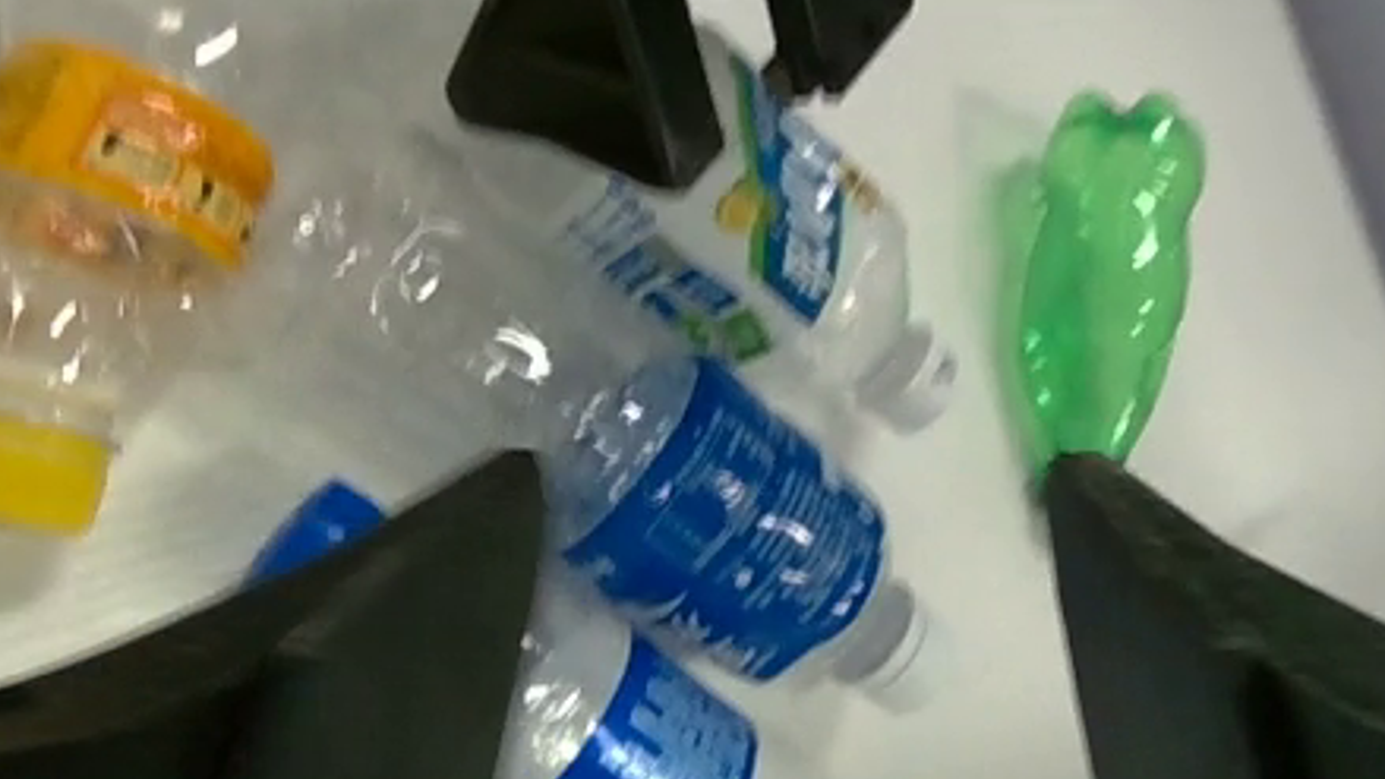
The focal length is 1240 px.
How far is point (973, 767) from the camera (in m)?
0.397
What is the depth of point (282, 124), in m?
0.308
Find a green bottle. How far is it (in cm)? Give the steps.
Position in the image: (1096, 219)
Opposite edges: (1004, 288), (1187, 288)
Size in the image = 1187 - 1004 = 183 px
Actual size ≈ 6.9 cm
Distance = focal length * actual size / size in the image = 1240 * 6.9 / 183 = 46.8 cm
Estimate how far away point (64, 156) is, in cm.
22.8
